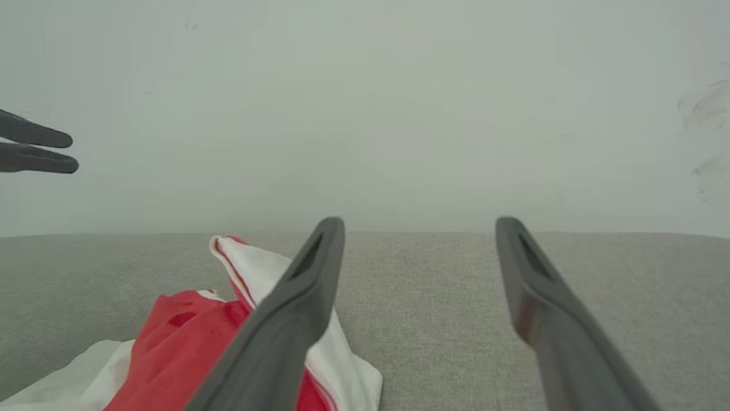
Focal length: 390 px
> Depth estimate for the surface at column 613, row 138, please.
510 mm
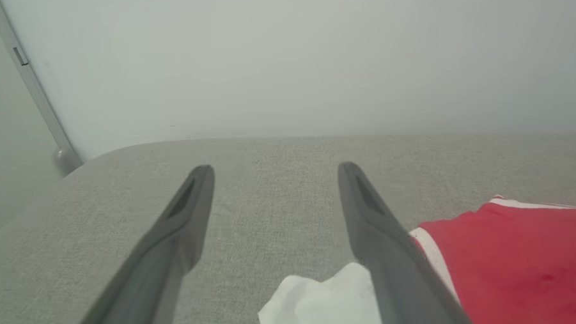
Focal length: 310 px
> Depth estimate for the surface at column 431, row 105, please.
532 mm
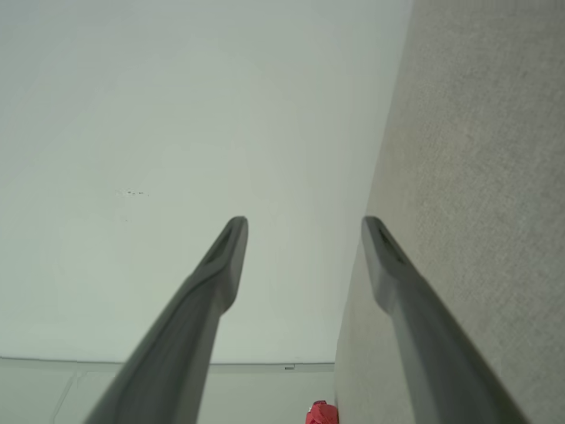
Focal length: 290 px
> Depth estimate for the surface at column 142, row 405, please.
55 mm
